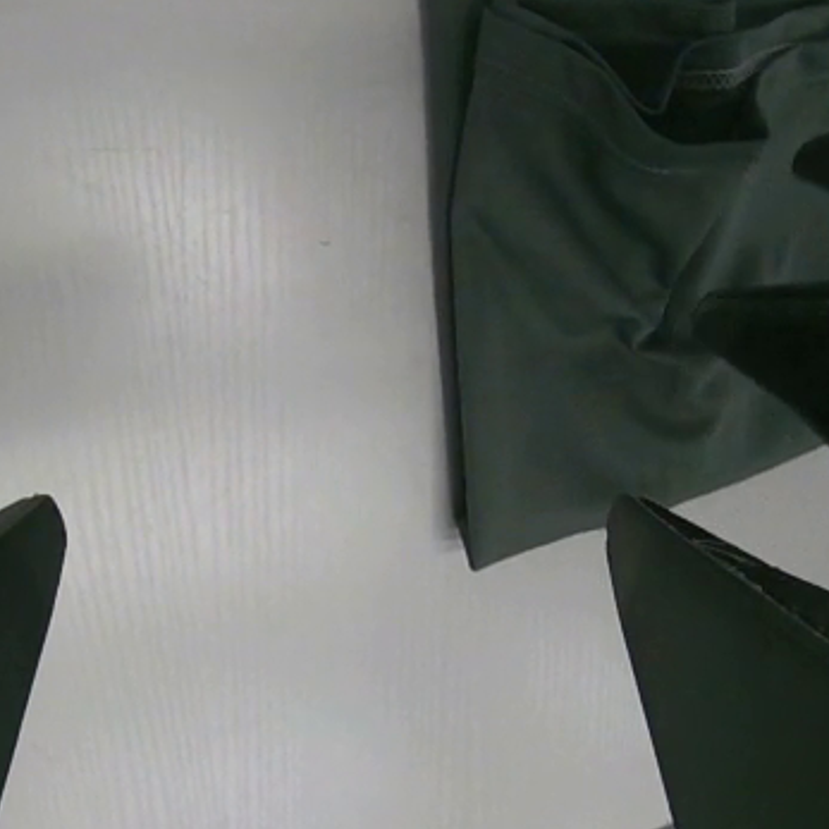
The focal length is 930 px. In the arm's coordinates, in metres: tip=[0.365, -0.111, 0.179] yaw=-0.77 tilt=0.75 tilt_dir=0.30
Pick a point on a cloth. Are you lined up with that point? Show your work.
Cloth: pixel (651, 22)
Spot straight below the gripper: (107, 363)
Gap right in the picture: about 0.191 m
Gap up in the picture: about 0.113 m
Picture right, in the arm's axes = (cos(yaw), sin(yaw)) = (cos(-0.77), sin(-0.77)) = (0.718, -0.696)
Picture up, in the arm's axes = (-sin(yaw), cos(yaw)) = (0.696, 0.718)
Move = gap right * picture right + gap up * picture up = 0.191 * (0.718, -0.696) + 0.113 * (0.696, 0.718) = (0.216, -0.052) m
Target = tip + move = (0.365, -0.111) + (0.216, -0.052) = (0.581, -0.163) m
Distance to move = sqrt(0.216^2 + (-0.052)^2) = 0.222 m
Lined up (within 0.02 m)? 0.222 >= 0.02, so no
